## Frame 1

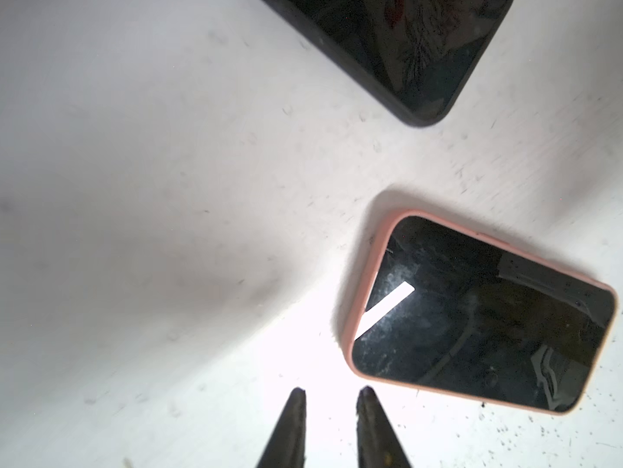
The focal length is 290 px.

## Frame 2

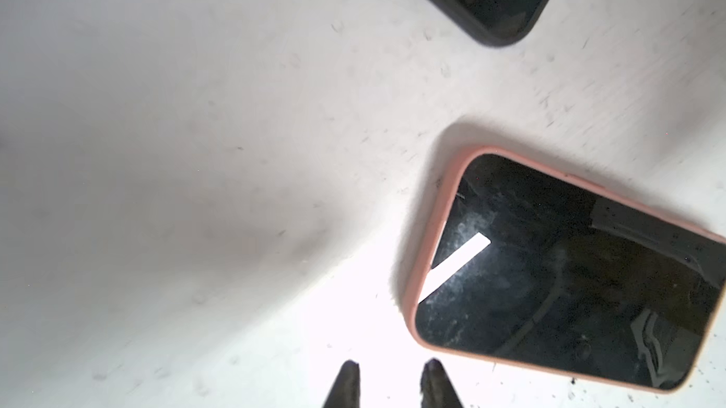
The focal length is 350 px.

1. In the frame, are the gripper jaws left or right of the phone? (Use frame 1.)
left
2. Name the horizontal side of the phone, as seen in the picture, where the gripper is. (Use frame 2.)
left
